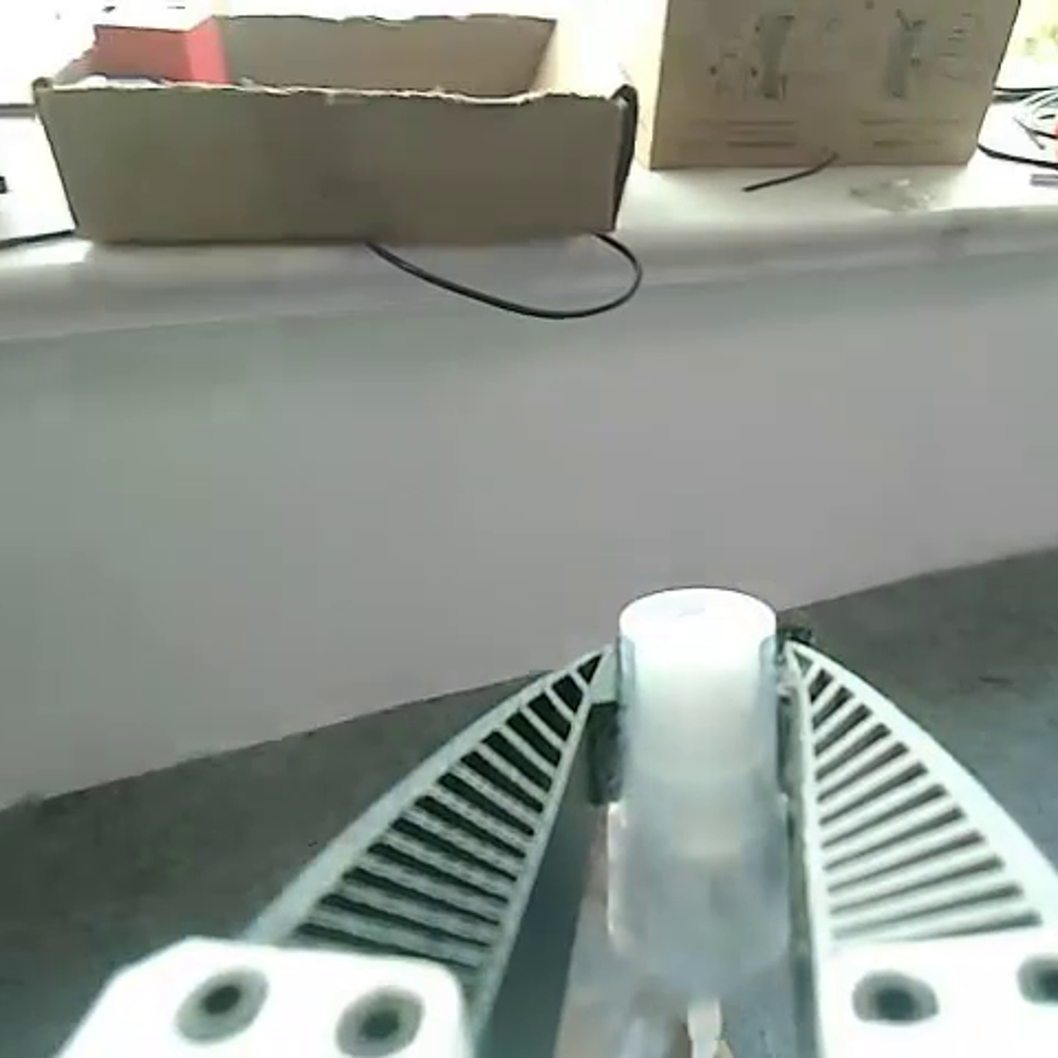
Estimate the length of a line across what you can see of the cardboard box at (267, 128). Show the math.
Physical size ≈ 18.2 cm
Opposite edges: (47, 128), (633, 128)
Apparent size = 633 − 47 = 586 px
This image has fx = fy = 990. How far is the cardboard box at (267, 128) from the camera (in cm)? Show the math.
Distance from the camera = focal length × physical size / apparent size = 990 × 18.2 / 586 = 30.7 cm
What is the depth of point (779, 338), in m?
0.500
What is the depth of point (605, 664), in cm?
13.2
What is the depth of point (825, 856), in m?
0.093
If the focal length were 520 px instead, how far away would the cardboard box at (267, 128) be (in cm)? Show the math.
Distance from the camera = focal length × physical size / apparent size = 520 × 18.2 / 586 = 16.2 cm
